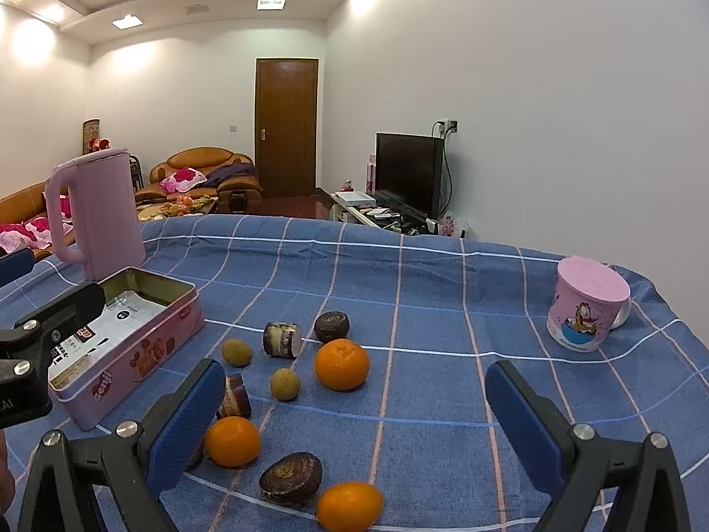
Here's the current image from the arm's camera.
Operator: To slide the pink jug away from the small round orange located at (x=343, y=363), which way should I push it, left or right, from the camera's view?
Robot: Left.
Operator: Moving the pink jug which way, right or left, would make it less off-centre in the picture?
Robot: Right.
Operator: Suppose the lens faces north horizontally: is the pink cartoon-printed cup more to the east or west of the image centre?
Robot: East.
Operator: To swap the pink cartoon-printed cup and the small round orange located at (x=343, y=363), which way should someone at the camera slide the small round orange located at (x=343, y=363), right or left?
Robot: Right.
